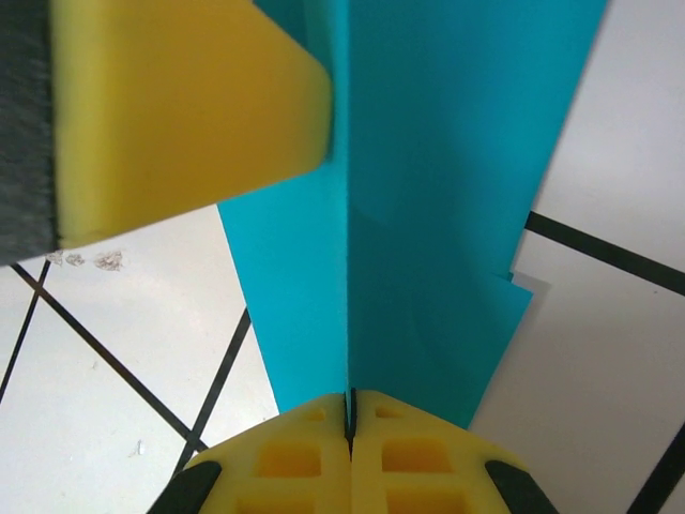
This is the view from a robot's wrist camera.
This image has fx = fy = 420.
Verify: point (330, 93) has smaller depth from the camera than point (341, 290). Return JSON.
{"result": true}
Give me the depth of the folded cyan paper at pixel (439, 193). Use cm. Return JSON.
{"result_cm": 9.4}
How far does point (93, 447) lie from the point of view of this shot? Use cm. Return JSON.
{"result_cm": 15.1}
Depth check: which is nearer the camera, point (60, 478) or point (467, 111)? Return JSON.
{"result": "point (467, 111)"}
